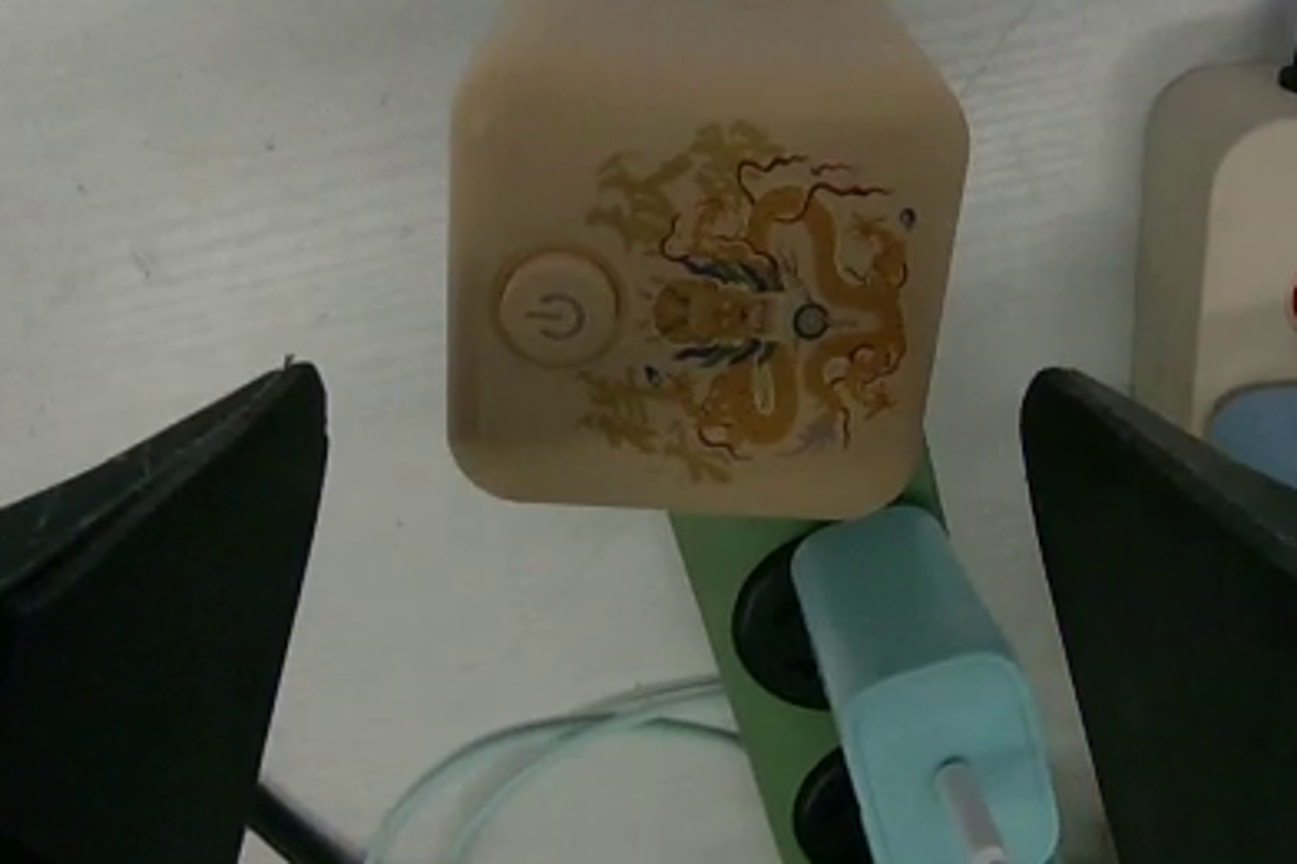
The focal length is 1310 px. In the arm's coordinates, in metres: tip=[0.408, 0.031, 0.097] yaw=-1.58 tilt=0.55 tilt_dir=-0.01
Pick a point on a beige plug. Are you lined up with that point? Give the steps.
Beige plug: at (713, 160)
Going straight down, the gripper lands at: (672, 402)
Offset right in the picture ≈ 0.004 m
Offset up in the picture ≈ 0.029 m
Picture right, in the arm's axes = (cos(yaw), sin(yaw)) = (cos(-1.58), sin(-1.58)) = (-0.009, -1.000)
Picture up, in the arm's axes = (-sin(yaw), cos(yaw)) = (1.000, -0.009)
Move = offset right * picture right + offset up * picture up = 0.004 * (-0.009, -1.000) + 0.029 * (1.000, -0.009) = (0.029, -0.004) m
New position = tip + move = (0.408, 0.031) + (0.029, -0.004) = (0.437, 0.027) m
Distance to move = sqrt(0.029^2 + (-0.004)^2) = 0.029 m
Lined up (within 0.02 m)? 0.029 >= 0.02, so no
